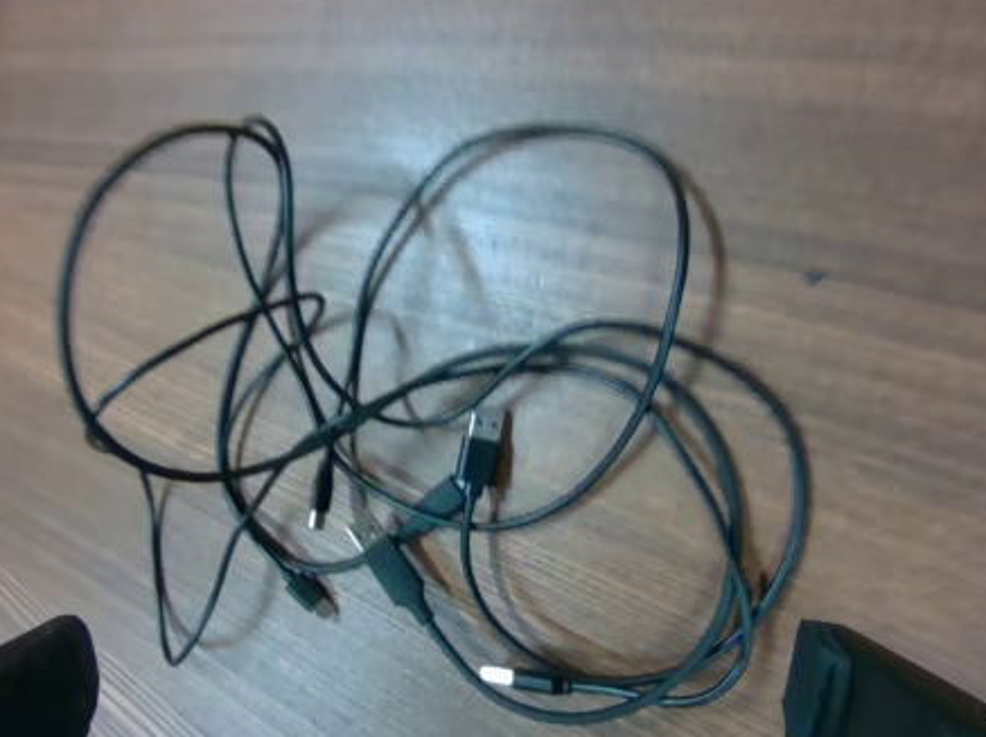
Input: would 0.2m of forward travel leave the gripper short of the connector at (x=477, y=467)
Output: no
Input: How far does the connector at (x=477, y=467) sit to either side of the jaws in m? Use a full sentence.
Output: Seen from the wrist camera, the connector at (x=477, y=467) is offset from the fingertips by 0.008m right.
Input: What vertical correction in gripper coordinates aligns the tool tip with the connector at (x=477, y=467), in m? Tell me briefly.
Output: You'd move 0.069m down.
